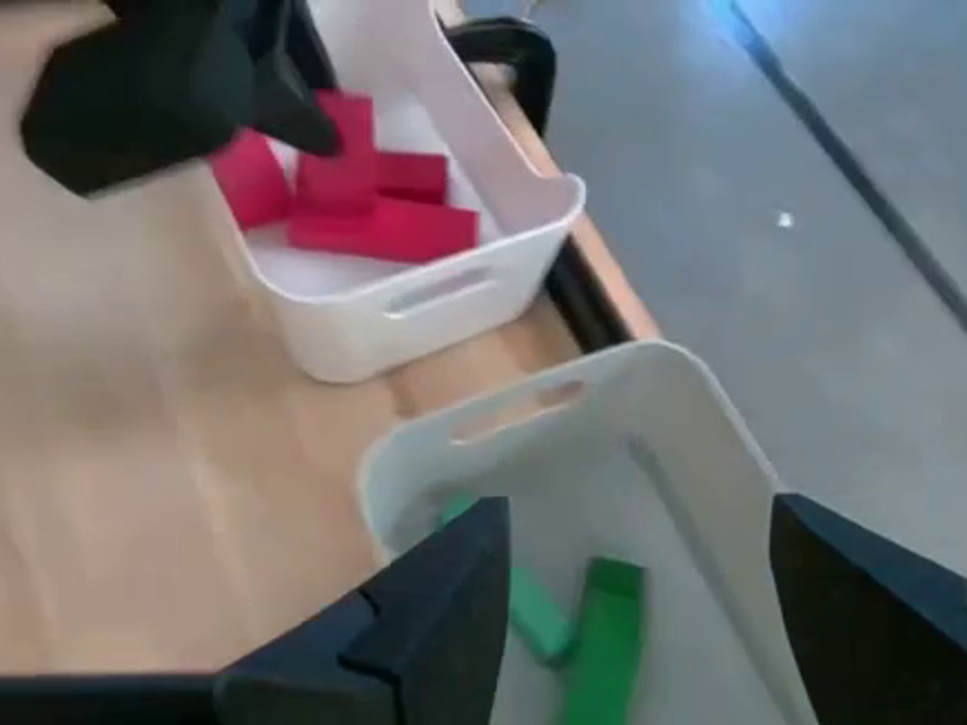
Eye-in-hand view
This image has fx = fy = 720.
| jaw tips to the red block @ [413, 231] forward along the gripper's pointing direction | 27.7cm |
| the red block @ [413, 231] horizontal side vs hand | left |
